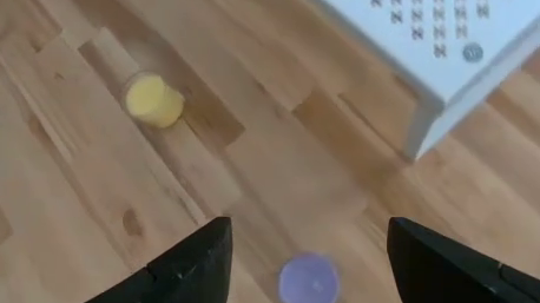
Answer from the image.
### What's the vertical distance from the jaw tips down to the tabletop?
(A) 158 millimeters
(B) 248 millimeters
B

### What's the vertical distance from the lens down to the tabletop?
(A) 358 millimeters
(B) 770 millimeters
A

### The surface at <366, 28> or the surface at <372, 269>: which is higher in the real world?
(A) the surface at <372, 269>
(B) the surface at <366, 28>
B

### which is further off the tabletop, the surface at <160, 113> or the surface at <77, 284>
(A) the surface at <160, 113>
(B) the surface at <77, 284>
A

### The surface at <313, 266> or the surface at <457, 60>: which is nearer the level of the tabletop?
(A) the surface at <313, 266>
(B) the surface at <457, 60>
A

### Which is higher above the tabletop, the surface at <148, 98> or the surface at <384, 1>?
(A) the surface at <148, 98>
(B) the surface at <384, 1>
B

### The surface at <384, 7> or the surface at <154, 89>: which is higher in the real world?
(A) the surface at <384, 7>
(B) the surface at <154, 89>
A

